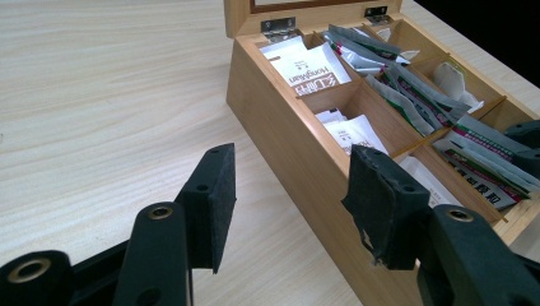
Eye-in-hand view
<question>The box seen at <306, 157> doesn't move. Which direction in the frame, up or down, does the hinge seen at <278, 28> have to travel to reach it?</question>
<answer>down</answer>
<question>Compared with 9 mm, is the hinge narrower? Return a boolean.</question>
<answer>false</answer>
